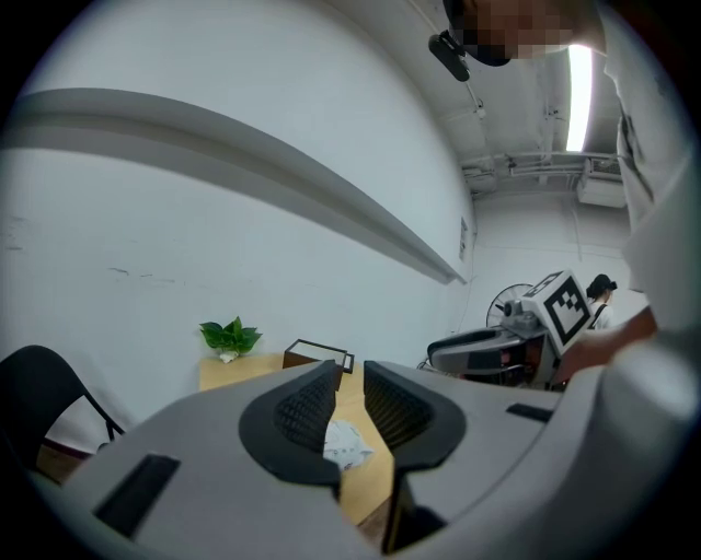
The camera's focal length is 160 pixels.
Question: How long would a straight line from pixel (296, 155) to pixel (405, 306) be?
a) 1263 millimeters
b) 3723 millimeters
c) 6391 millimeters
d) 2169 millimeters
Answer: a

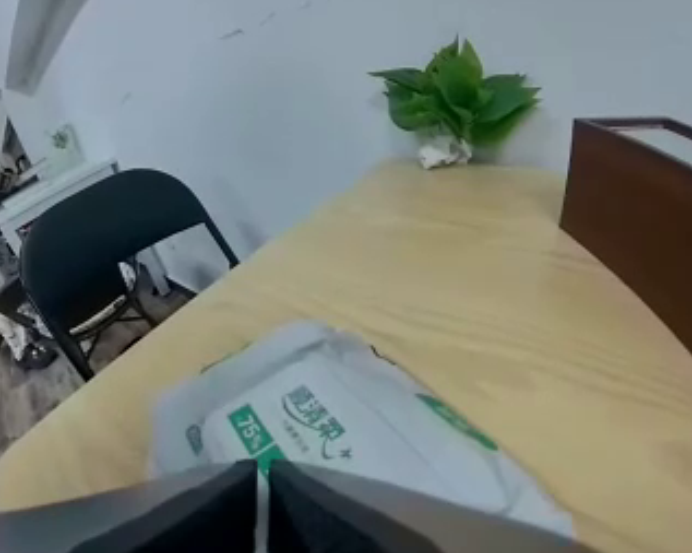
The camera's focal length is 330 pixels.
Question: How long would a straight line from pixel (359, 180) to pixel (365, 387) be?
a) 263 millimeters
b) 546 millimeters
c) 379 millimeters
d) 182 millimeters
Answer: c

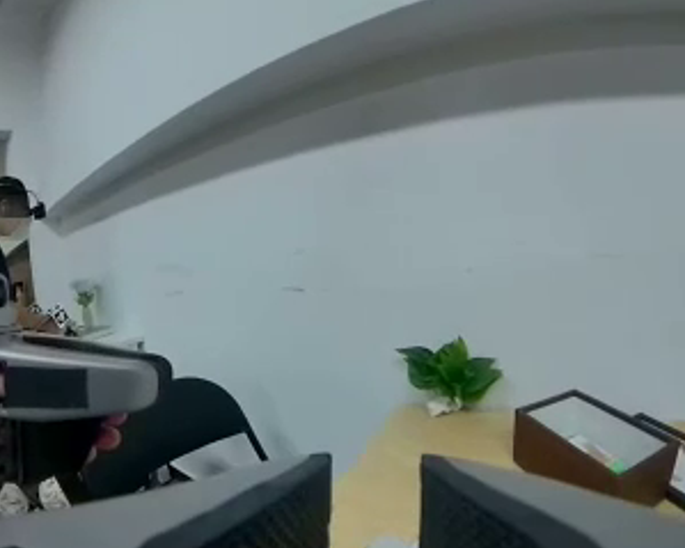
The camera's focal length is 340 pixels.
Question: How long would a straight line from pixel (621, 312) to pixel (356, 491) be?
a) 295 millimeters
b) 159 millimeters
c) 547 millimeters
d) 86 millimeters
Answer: c

